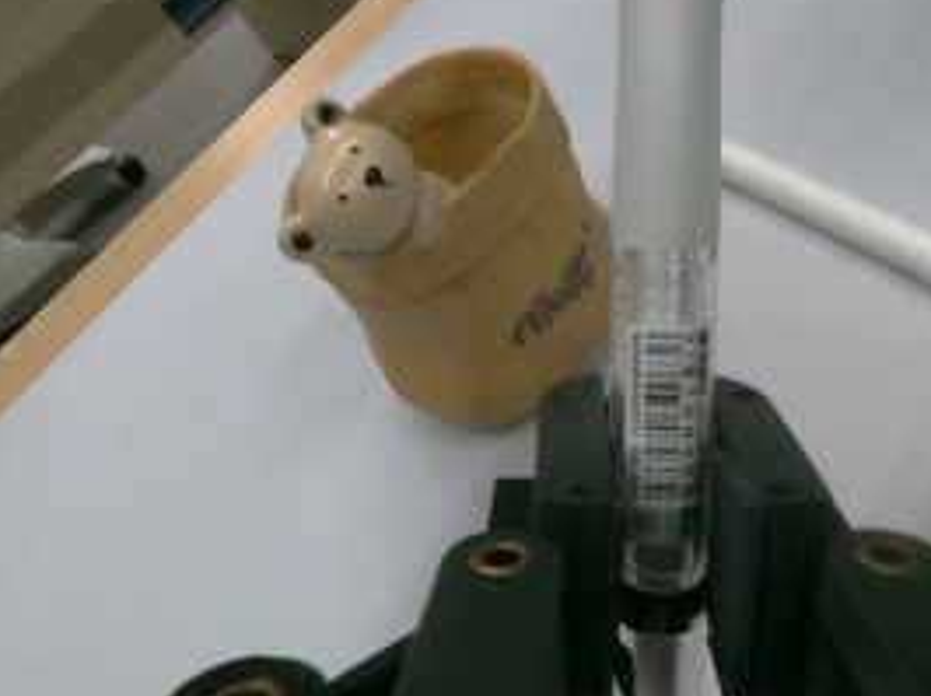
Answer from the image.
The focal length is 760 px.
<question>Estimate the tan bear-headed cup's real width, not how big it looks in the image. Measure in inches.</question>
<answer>~2.7 inches</answer>
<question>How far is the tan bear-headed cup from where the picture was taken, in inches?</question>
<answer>~7.6 inches</answer>
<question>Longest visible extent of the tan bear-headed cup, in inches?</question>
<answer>~4.1 inches</answer>
